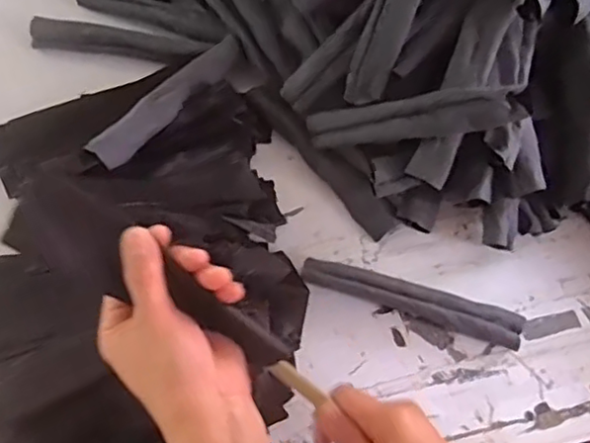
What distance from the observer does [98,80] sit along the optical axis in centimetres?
62.3

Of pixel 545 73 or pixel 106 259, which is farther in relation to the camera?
pixel 545 73

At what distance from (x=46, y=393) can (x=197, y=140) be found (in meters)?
0.25

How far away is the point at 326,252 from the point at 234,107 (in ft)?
0.52

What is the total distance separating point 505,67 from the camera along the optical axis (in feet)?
1.76

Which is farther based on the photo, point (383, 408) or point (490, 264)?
point (490, 264)

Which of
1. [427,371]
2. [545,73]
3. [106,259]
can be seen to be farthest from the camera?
[545,73]

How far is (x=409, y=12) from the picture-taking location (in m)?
0.53

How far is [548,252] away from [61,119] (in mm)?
469

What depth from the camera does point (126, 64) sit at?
62.7cm

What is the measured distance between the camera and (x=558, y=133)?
1.958ft

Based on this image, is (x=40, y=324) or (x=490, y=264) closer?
(x=40, y=324)

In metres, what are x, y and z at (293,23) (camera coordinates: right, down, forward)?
(-0.002, -0.183, 0.590)

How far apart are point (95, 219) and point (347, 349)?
26.0 cm

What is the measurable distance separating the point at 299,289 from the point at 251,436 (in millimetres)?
176

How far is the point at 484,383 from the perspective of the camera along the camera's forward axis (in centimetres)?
54.3

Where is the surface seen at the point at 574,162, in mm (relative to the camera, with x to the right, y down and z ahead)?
(245, -52, 577)

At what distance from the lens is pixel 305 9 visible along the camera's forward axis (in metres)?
0.58

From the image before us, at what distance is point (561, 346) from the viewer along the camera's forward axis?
0.56 m

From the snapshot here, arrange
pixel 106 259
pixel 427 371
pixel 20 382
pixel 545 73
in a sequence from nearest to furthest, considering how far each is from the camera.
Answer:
pixel 106 259, pixel 20 382, pixel 427 371, pixel 545 73

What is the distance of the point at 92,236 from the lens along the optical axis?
0.38m

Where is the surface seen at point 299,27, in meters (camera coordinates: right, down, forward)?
(0.004, -0.179, 0.588)

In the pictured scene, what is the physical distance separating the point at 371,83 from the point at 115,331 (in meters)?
0.31
